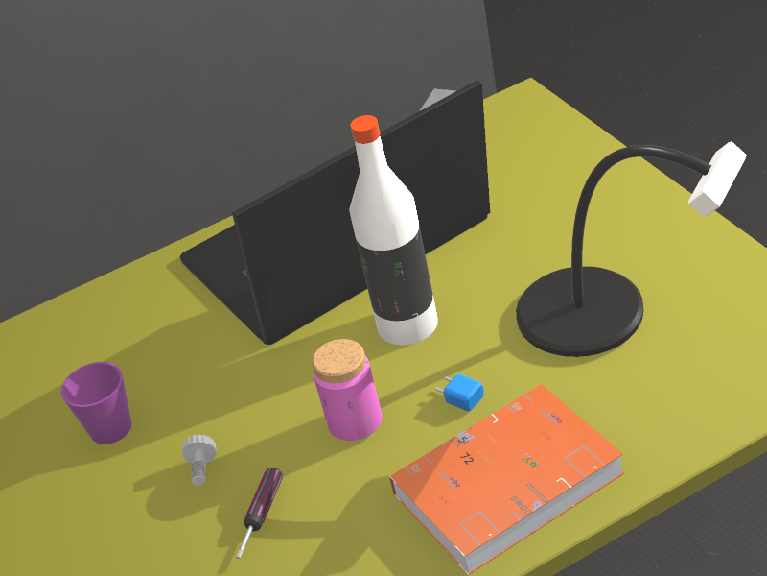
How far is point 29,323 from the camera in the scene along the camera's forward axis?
185.3cm

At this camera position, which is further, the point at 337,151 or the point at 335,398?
the point at 337,151

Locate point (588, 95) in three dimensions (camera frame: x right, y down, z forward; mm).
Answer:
(536, -504, 3642)

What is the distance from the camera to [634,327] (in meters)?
1.629

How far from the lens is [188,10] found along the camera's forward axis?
1.913 metres

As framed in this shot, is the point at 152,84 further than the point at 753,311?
Yes

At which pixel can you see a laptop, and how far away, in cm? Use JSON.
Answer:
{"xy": [317, 228], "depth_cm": 166.4}

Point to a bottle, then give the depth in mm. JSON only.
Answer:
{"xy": [390, 244], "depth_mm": 1592}

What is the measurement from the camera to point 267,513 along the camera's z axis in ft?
4.965

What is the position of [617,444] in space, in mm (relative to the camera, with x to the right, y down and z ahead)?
(255, 171, 1514)

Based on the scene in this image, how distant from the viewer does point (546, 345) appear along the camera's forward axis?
163.0 cm

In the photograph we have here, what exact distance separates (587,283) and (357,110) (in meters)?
0.596

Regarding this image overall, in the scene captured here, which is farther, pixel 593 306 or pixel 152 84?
pixel 152 84

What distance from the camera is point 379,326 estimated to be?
169.8 centimetres

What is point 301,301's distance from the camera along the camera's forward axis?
172.1 centimetres

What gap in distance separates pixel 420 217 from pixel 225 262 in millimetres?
279

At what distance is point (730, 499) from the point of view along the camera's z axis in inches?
101.16

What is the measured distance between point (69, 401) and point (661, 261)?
0.739m

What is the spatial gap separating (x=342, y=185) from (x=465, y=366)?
0.848ft
